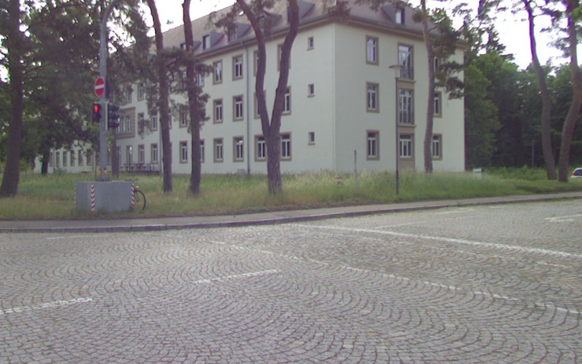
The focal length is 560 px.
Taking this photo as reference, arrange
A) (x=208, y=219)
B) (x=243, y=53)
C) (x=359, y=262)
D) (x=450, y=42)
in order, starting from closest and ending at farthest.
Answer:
(x=359, y=262) < (x=208, y=219) < (x=450, y=42) < (x=243, y=53)

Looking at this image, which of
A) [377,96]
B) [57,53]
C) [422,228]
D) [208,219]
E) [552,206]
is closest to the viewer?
[422,228]

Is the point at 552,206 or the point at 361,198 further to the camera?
the point at 552,206

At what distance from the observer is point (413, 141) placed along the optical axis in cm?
4693

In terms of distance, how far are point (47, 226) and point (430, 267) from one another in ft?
35.4

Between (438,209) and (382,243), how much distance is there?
10.7m

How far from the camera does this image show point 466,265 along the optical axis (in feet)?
32.0

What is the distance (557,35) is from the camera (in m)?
40.2

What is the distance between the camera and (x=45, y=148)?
5872cm

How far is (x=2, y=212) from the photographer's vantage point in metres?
16.6

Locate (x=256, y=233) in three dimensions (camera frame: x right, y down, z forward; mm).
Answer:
(-914, 1271, 14402)

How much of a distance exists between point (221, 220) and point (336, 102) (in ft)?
82.4

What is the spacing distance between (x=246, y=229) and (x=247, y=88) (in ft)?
108

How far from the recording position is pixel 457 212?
70.4 ft

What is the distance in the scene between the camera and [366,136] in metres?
42.8

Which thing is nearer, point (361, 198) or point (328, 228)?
point (328, 228)

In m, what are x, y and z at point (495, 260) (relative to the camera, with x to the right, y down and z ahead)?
(3.40, 1.28, 10.10)

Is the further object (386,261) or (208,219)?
(208,219)

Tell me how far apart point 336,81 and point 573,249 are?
3007cm

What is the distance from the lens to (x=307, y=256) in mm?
10099

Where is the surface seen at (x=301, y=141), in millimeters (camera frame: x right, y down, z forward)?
(716, -3004, 42969)

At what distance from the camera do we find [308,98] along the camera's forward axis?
4242 cm

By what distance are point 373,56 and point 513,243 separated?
33157 millimetres
